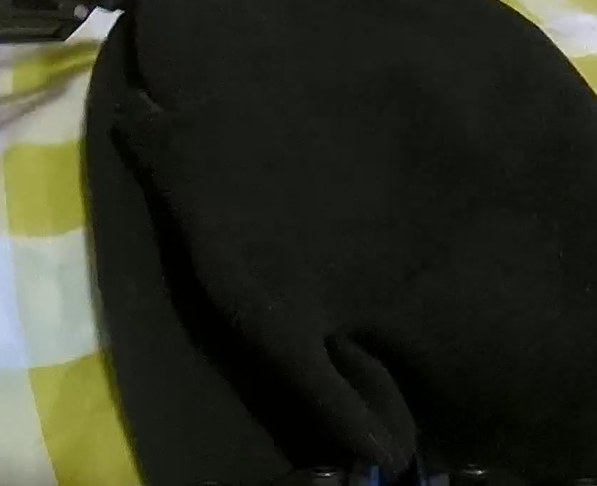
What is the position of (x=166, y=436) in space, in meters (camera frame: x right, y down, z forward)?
(-0.037, 0.051, 0.134)

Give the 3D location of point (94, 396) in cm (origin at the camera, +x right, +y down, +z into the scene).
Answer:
(-6.8, 4.7, 15.8)

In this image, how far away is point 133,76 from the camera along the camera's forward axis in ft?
0.652

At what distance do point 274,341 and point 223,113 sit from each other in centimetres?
8.5

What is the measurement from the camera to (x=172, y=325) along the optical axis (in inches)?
5.99

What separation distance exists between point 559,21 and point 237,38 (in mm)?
333

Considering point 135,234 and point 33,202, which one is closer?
point 135,234

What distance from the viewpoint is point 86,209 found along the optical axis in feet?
0.696

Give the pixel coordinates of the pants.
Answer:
(385,177)

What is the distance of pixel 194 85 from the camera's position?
185 mm

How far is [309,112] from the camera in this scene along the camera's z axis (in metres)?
0.186

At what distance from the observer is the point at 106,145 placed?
0.616 feet

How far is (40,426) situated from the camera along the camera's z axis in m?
0.150

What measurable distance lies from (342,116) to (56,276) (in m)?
0.122

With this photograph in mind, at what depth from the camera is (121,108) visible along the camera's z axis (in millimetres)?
193

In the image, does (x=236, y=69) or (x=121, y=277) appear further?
(x=236, y=69)
